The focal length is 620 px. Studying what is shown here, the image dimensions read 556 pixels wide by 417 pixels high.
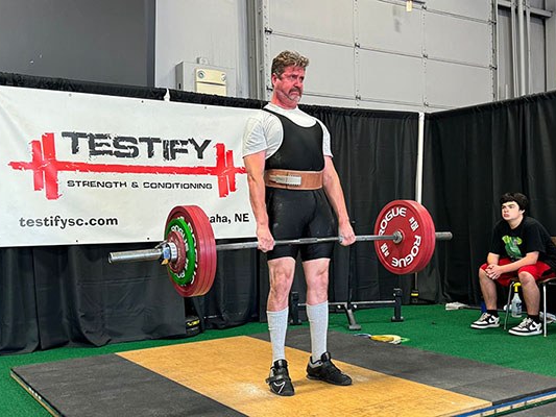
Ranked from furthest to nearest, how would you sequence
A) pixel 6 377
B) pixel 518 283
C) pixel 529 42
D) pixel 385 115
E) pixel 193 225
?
pixel 529 42
pixel 385 115
pixel 518 283
pixel 6 377
pixel 193 225

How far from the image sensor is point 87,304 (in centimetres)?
424

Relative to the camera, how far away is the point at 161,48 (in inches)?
214

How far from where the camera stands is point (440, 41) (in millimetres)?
7051

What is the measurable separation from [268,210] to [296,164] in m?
0.24

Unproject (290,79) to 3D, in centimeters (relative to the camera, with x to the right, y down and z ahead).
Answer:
(6, -58, 276)

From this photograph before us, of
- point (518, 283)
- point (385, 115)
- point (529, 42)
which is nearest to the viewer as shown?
point (518, 283)

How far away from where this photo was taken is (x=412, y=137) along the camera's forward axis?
232 inches

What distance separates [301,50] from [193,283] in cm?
407

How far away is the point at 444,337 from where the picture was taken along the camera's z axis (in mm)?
4179

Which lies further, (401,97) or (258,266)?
(401,97)

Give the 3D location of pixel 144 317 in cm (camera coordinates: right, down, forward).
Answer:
(-96, 78, 444)

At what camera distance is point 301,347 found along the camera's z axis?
11.8 feet

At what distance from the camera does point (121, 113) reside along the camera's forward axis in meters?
4.29

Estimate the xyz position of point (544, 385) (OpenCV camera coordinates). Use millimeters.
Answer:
(1158, 770, 2687)

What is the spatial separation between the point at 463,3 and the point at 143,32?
4125 millimetres

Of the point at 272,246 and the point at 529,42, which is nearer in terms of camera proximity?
the point at 272,246

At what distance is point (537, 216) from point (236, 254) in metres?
2.47

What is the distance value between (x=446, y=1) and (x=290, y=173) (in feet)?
17.1

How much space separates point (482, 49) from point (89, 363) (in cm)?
594

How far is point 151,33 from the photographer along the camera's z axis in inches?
196

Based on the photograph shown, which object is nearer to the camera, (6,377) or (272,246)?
(272,246)

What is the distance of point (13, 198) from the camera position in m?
3.93
